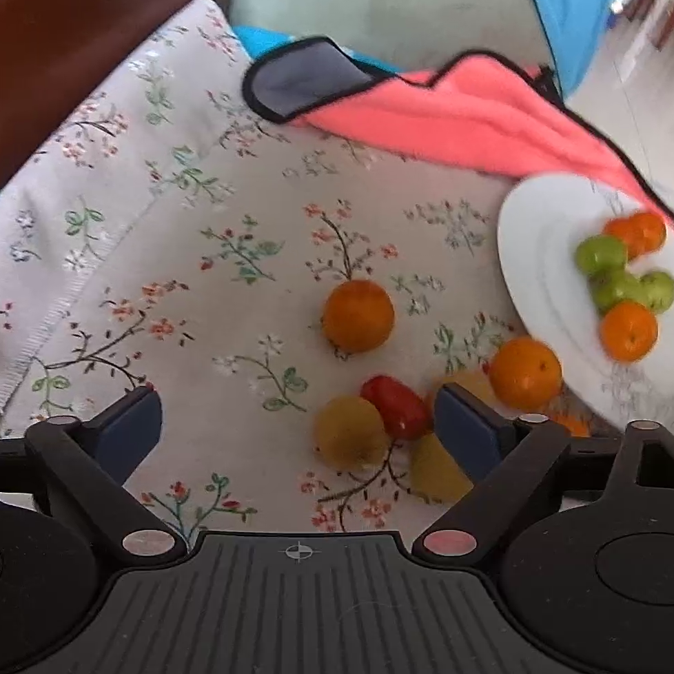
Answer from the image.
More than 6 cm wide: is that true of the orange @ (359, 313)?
no

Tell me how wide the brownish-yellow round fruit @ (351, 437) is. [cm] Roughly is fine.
~3 cm

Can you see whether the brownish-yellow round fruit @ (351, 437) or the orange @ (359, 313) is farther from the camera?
the orange

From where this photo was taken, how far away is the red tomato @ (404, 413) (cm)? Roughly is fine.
~19 cm

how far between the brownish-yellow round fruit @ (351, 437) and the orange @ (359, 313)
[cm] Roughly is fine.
~5 cm

